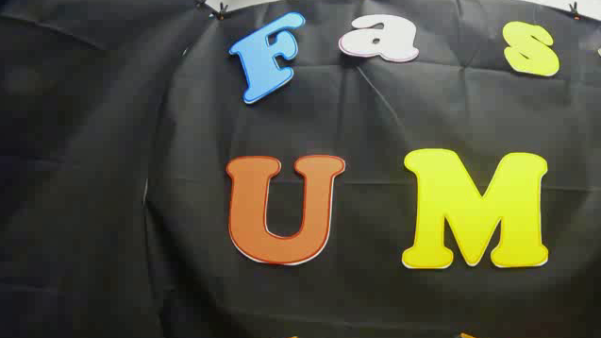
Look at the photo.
Question: quick check: the point at (x=158, y=123) or the point at (x=590, y=312) closer to cam?
A: the point at (x=158, y=123)
B: the point at (x=590, y=312)
Answer: B: the point at (x=590, y=312)

Question: Depth estimate for the point at (x=470, y=219), please.
A: 0.570 metres
B: 1.130 metres
C: 0.145 metres
D: 0.288 metres
Answer: A: 0.570 metres

Question: How far does the camera sit from the point at (x=577, y=107)?
A: 0.311 metres
B: 0.547 metres
Answer: B: 0.547 metres

Question: Distance to the point at (x=224, y=156) exceeds distance to the point at (x=532, y=119) by how much?
A: 0.218 metres
B: 0.105 metres
Answer: A: 0.218 metres

Question: What is the distance between the point at (x=579, y=90) and the point at (x=158, y=123), measured point to point?
A: 1.234 metres
B: 0.561 metres
Answer: A: 1.234 metres

Question: The point at (x=579, y=90) is how far from the camera?
A: 1.037 metres
B: 0.555 metres
Answer: B: 0.555 metres

Question: Give an estimate of the distance between the point at (x=590, y=312) and the point at (x=577, y=107).
A: 0.641 metres
B: 1.194 metres
C: 2.223 metres
Answer: A: 0.641 metres

